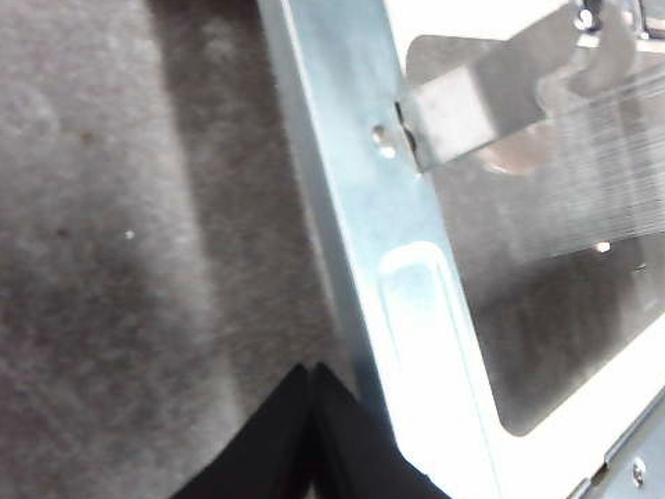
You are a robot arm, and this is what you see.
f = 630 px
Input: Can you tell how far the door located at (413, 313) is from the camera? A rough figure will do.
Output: 0.11 metres.
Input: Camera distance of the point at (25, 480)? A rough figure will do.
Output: 0.11 metres.
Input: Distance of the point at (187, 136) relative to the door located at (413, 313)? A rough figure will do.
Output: 0.07 metres.
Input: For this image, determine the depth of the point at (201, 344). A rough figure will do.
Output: 0.14 metres.
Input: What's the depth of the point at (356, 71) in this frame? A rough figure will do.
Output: 0.11 metres.
